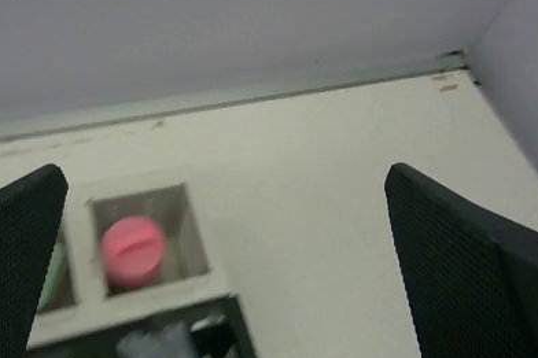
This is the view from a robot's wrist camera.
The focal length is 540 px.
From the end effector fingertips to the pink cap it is 9 in.
